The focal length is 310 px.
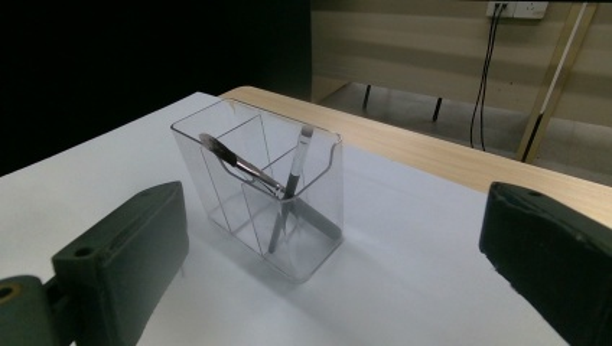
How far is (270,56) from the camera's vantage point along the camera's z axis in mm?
1086

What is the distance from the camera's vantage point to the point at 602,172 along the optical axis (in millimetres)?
1235

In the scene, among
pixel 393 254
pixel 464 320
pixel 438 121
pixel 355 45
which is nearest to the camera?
pixel 464 320

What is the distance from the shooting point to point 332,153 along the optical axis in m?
0.202

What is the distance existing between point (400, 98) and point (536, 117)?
2.786ft

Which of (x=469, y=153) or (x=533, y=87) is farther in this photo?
(x=533, y=87)

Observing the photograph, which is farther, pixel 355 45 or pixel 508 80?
pixel 355 45

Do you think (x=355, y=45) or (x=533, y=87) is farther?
(x=355, y=45)

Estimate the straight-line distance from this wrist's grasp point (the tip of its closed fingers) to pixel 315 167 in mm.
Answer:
122

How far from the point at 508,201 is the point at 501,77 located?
135.7 cm

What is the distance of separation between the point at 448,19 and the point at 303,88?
0.605 m

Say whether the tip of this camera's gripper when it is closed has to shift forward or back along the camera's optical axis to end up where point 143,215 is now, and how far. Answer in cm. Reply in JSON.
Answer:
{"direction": "back", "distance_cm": 4.2}

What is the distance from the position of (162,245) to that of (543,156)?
1.655m

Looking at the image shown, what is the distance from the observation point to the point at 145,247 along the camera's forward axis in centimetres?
6.9

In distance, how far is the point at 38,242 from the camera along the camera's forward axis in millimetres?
297

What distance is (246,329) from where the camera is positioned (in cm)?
21.2

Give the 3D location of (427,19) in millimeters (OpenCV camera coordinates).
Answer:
(476, -595, 1212)

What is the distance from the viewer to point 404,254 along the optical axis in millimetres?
248

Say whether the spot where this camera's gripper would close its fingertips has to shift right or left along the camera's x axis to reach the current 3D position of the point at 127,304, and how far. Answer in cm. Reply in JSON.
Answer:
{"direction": "left", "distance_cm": 4.5}

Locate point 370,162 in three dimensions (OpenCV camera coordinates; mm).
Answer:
(72, -11, 348)

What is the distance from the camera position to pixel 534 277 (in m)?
0.068

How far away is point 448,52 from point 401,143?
1031mm

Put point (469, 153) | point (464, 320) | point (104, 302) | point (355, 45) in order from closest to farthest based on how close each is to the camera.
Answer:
point (104, 302)
point (464, 320)
point (469, 153)
point (355, 45)

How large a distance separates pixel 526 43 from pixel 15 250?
55.25 inches

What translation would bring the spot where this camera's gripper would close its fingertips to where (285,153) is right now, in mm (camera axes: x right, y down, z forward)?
(-24, -21, 122)

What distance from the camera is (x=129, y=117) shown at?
757 mm

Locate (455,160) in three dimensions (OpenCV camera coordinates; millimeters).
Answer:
(178, -14, 372)
